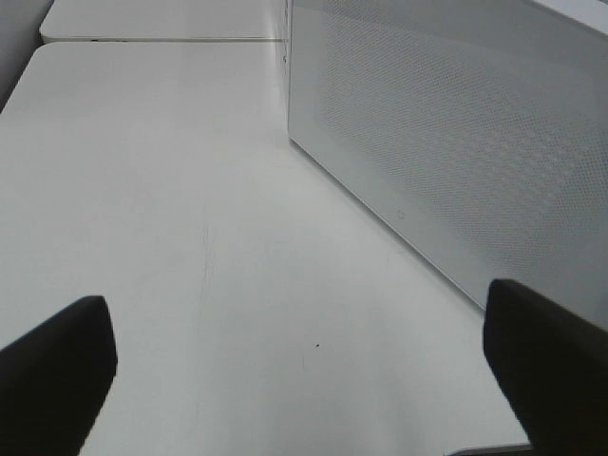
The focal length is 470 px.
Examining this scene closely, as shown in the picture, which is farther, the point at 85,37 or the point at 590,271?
the point at 85,37

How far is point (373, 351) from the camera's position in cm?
37.7

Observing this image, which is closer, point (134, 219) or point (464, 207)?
point (464, 207)

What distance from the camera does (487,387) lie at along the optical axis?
36.1 cm

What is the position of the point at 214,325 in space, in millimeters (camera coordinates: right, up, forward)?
(-72, -97, 386)

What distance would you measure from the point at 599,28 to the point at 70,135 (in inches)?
20.03

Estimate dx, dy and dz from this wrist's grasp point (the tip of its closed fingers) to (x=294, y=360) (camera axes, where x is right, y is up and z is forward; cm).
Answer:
(-0.6, -8.9, 24.8)

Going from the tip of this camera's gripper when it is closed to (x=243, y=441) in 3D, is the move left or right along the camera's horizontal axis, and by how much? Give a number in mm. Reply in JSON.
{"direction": "left", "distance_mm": 41}

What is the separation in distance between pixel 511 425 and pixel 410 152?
0.22 m

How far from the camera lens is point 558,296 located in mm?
321

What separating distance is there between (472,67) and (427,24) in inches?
1.70

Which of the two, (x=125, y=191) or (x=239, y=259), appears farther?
(x=125, y=191)

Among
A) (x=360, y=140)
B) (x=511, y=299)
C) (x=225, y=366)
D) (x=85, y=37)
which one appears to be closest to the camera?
(x=511, y=299)

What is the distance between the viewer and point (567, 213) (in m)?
0.29

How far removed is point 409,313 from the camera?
1.314ft

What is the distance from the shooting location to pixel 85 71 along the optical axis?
618 millimetres

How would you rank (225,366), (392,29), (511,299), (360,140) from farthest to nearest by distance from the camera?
(360,140) → (225,366) → (392,29) → (511,299)

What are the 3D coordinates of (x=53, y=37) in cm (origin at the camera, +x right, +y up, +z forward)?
(-35.1, 24.0, 66.9)

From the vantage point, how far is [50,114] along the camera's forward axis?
0.56 metres

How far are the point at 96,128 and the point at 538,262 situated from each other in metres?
0.47

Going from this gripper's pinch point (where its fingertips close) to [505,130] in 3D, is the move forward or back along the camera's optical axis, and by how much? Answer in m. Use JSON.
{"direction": "forward", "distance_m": 0.177}

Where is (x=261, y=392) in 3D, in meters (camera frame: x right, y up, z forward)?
(-0.030, -0.138, 0.351)

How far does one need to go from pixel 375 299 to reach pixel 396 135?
0.14 metres

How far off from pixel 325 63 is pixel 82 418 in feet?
1.18

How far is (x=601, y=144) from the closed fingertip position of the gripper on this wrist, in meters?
0.22

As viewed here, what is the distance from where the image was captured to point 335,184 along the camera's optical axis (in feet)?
1.63

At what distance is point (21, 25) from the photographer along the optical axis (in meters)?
0.64
